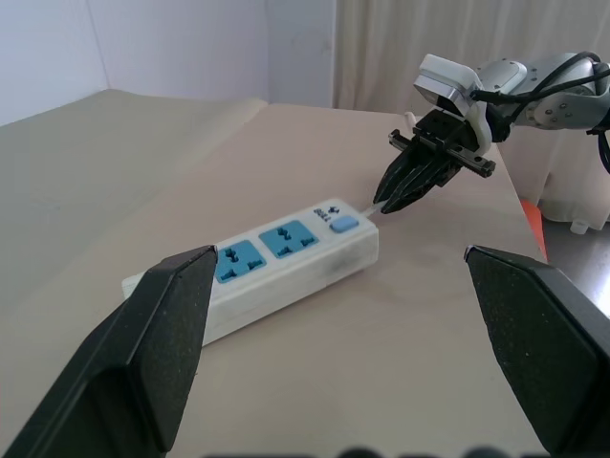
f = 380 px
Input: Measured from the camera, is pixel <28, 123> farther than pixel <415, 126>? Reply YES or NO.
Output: YES.
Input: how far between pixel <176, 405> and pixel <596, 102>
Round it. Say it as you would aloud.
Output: Thirty-nine centimetres.
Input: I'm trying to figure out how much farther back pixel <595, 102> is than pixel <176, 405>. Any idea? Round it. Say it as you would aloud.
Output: Twenty-four centimetres.
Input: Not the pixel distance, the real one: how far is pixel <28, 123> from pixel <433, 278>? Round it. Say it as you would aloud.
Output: Seventy-six centimetres.
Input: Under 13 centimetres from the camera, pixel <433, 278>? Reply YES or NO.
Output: NO.
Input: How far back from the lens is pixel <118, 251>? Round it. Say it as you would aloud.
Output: Thirty-four centimetres.
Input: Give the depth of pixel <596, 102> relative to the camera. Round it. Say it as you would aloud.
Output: Thirty-one centimetres.
